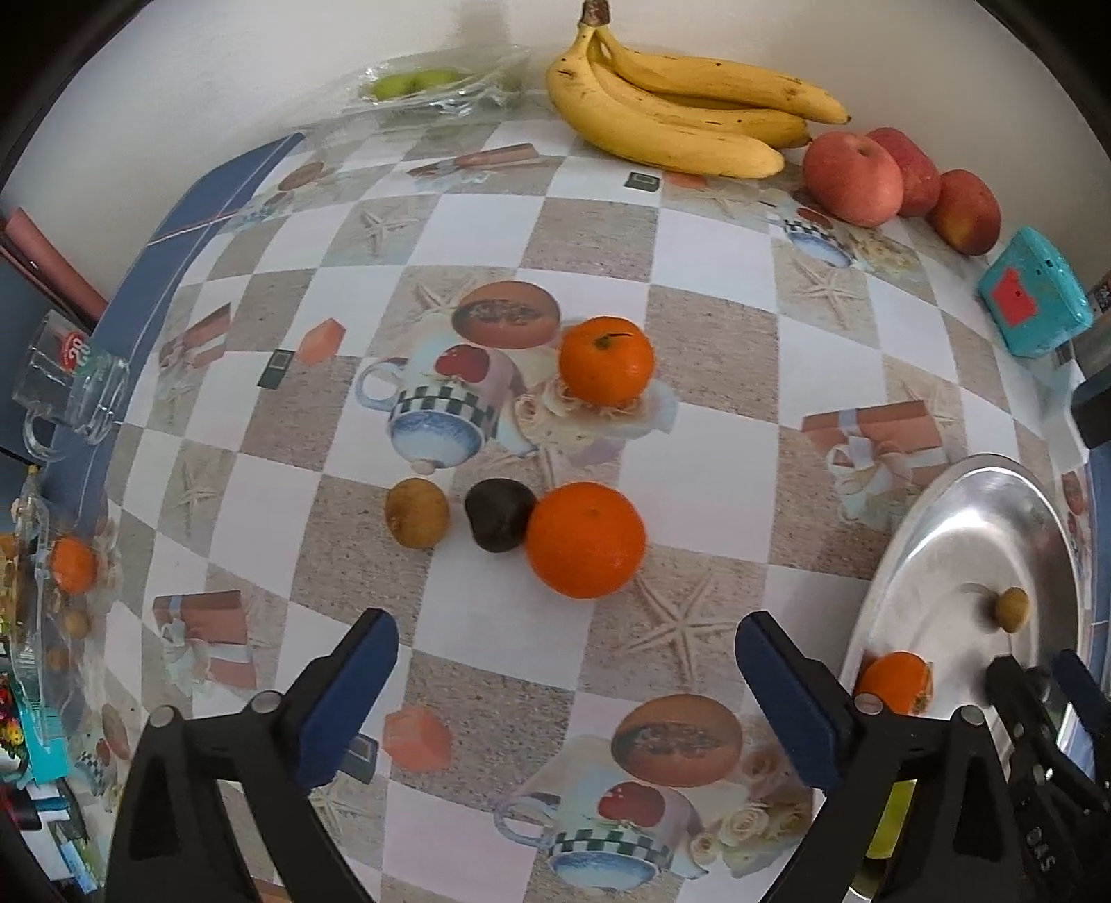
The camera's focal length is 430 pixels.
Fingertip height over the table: 27 millimeters
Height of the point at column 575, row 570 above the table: 27 millimeters
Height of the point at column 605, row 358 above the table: 27 millimeters
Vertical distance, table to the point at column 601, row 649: 0 millimeters
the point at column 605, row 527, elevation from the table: 30 millimeters
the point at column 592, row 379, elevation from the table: 22 millimeters
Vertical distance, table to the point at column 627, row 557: 26 millimeters
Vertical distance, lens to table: 162 millimeters
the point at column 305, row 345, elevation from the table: 0 millimeters
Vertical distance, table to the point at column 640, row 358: 24 millimeters
